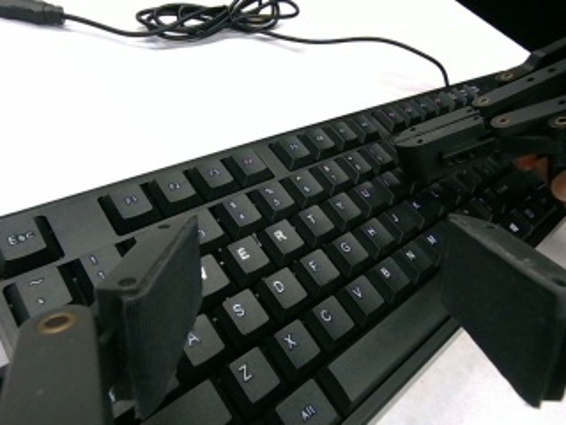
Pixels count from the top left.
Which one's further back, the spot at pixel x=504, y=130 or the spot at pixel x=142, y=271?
The spot at pixel x=504, y=130

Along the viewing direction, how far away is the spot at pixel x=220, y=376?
127 mm

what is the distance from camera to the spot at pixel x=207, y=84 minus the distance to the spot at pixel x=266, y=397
123 mm

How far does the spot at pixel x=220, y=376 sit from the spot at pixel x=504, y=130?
158 mm

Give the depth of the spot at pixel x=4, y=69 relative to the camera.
203 mm

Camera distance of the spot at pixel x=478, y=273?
86 mm

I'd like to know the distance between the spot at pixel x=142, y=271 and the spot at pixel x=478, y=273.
72 mm

